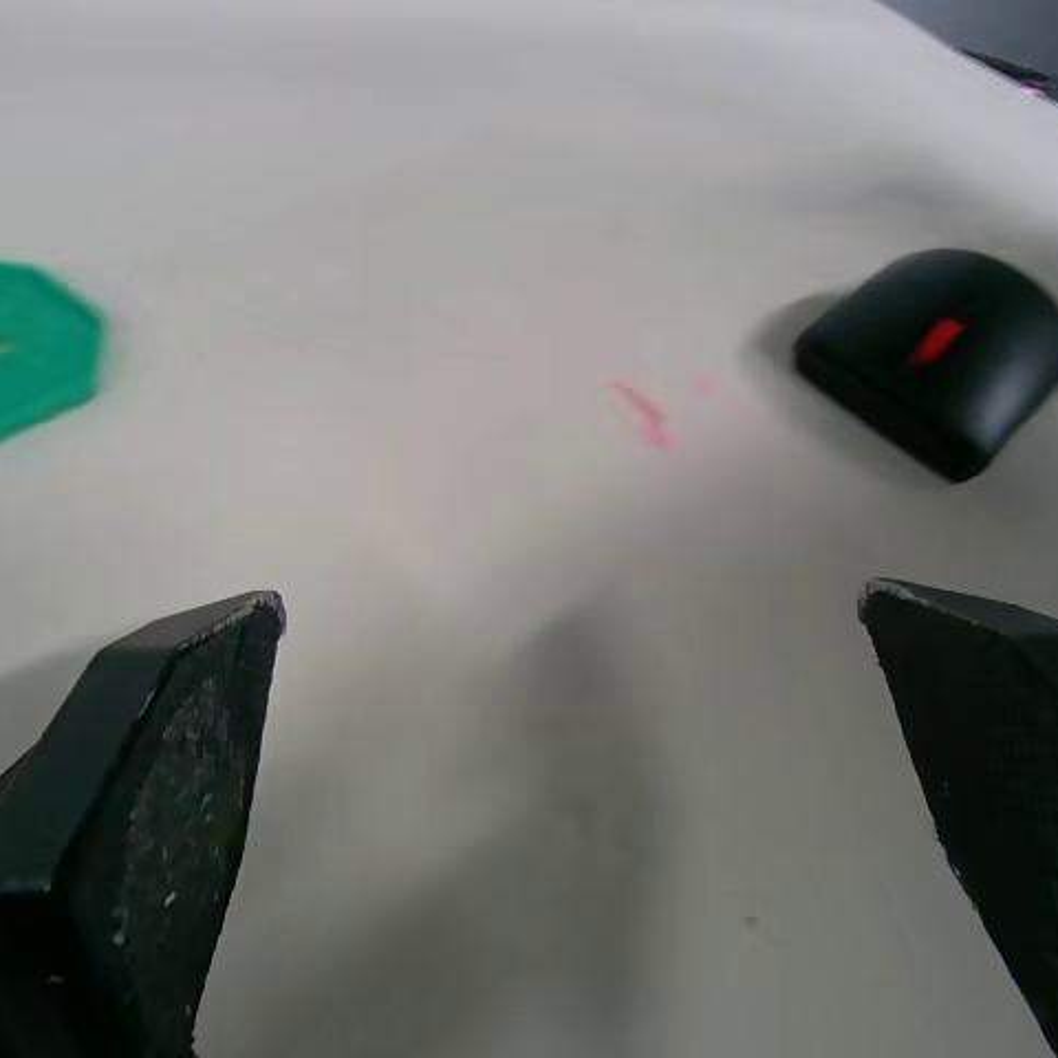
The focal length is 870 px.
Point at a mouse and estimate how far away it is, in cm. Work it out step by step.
Pixel: (948, 347)
Edge pixels: (862, 285), (1033, 414)
Span in the image = √((1033 - 862)² + (414 - 285)²) = 214 px
True span ≈ 5.6 cm
Distance = focal length × true span / span in the image = 870 × 5.6 / 214 = 22.8 cm
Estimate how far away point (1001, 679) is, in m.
0.076
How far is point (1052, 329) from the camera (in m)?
0.236
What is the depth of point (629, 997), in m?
0.107
